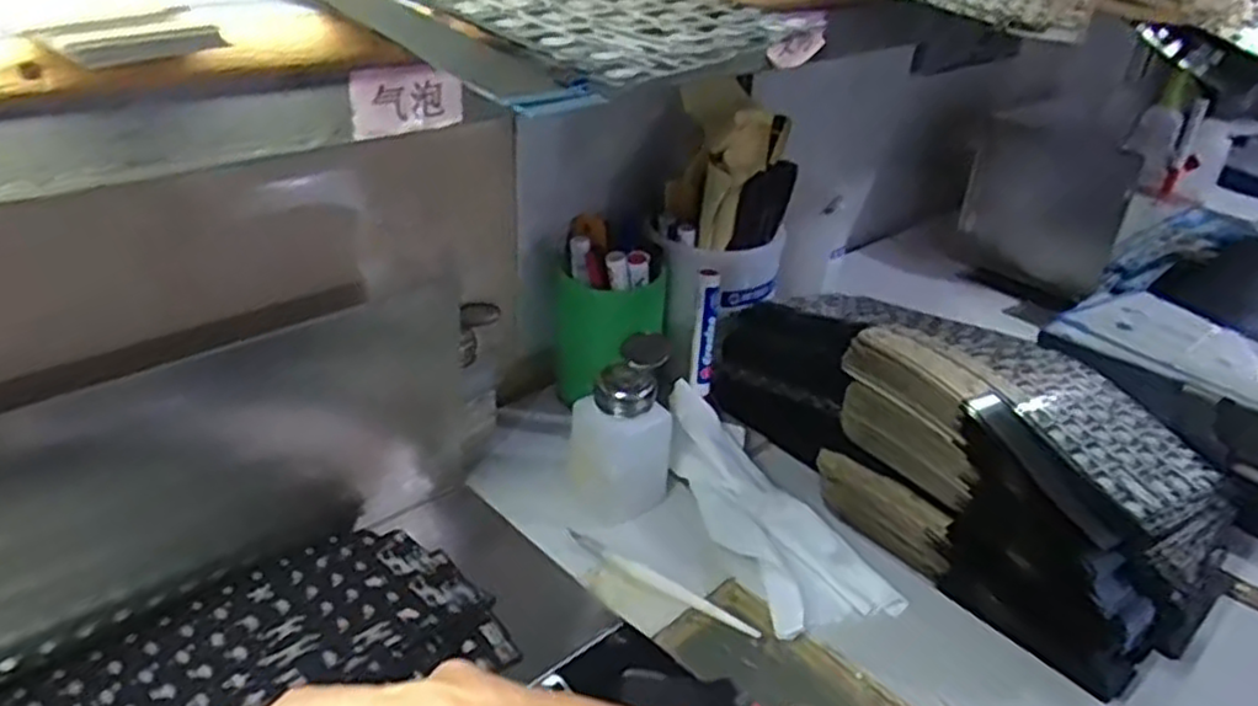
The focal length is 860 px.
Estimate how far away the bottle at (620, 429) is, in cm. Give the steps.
Edge pixels: (634, 334), (622, 522)
Physical size ≈ 13.0 cm
Size in the image = sqrt((634 - 622)^2 + (522 - 334)^2) = 188 px
Distance from the camera = focal length * physical size / size in the image = 860 * 13.0 / 188 = 59.5 cm
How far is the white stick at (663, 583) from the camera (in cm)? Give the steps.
Edge pixels: (567, 533), (761, 637)
Physical size ≈ 14.1 cm
Size in the image = sqrt((761 - 567)^2 + (637 - 533)^2) = 220 px
Distance from the camera = focal length * physical size / size in the image = 860 * 14.1 / 220 = 55.1 cm
